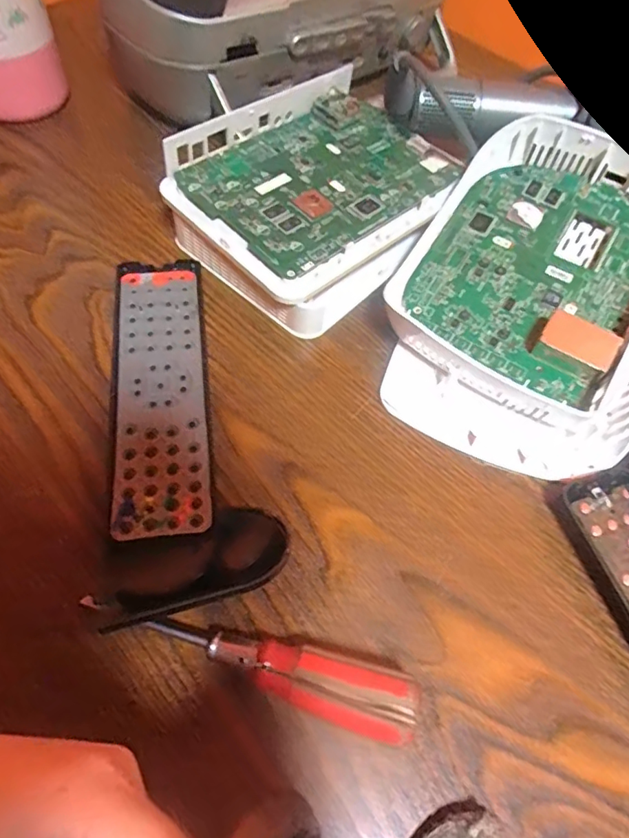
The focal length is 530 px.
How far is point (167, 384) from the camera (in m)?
0.267
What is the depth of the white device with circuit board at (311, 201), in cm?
32.2
